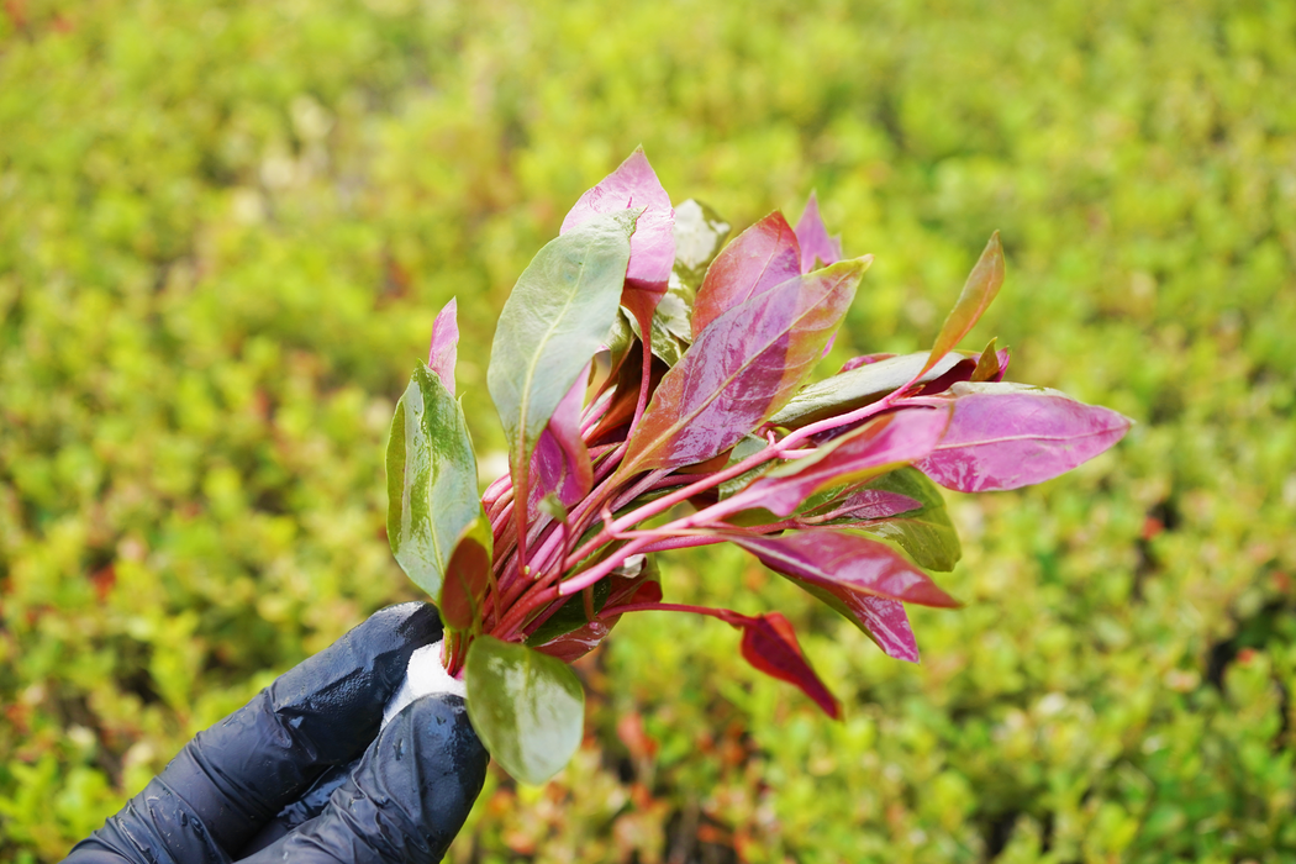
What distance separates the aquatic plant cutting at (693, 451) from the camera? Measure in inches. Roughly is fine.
8 in
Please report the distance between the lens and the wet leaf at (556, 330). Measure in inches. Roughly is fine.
8 in
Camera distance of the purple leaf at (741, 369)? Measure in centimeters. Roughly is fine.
19 cm
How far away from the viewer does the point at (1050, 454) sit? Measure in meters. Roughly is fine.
0.18 m
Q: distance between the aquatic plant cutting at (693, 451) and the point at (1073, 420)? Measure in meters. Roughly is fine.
0.07 m
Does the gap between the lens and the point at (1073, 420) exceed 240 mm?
Nope
